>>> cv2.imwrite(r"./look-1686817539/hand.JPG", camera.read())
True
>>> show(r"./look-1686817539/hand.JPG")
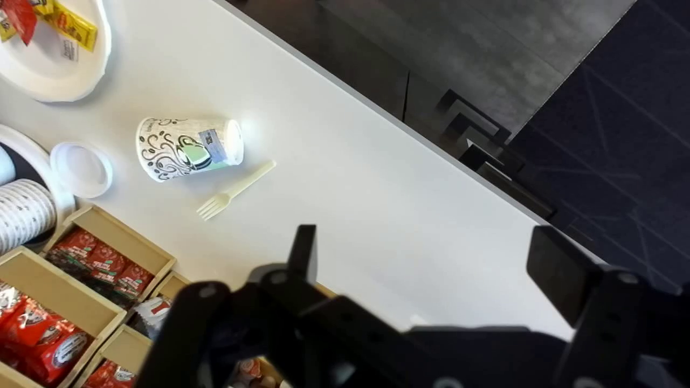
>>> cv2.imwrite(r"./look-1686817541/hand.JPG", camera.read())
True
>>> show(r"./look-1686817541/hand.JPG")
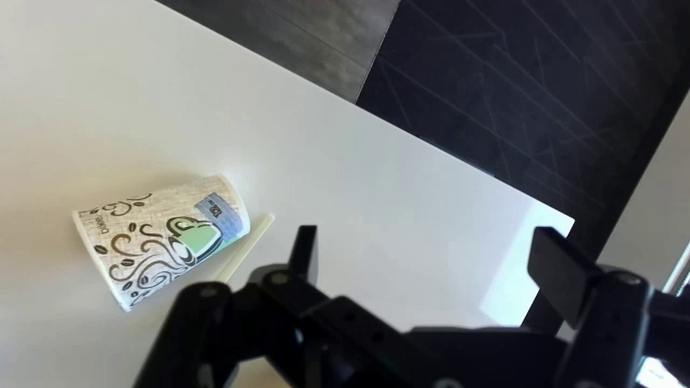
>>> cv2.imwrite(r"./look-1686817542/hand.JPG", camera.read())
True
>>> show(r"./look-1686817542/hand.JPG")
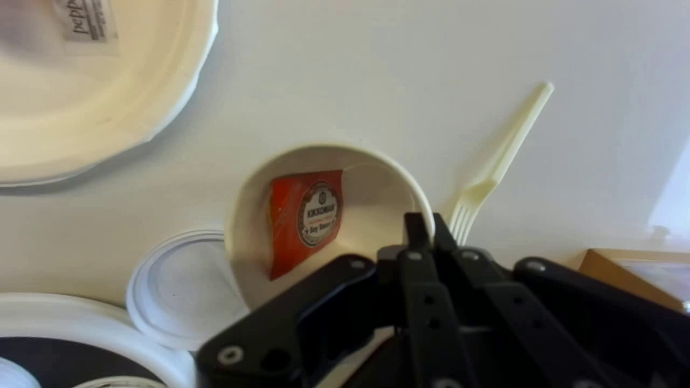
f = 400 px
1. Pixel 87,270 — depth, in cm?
25.3 centimeters
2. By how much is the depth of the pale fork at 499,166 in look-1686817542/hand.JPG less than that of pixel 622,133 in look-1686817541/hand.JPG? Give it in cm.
193.4 centimeters
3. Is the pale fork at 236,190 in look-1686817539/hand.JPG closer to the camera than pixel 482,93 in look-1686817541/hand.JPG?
yes
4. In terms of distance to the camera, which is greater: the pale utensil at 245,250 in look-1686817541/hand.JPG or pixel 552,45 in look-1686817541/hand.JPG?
pixel 552,45 in look-1686817541/hand.JPG
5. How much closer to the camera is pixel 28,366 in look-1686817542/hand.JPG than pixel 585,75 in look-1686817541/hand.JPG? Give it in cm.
168.8 centimeters
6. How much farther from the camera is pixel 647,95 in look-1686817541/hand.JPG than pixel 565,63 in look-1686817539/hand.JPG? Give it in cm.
107.7 centimeters
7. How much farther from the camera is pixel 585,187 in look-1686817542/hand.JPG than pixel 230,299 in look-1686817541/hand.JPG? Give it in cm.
26.3 centimeters
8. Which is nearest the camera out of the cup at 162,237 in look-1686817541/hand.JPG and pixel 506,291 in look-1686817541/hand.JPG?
the cup at 162,237 in look-1686817541/hand.JPG
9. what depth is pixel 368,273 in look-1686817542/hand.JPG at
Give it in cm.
11.7 centimeters
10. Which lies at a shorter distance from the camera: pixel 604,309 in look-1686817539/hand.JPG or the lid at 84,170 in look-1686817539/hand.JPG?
pixel 604,309 in look-1686817539/hand.JPG
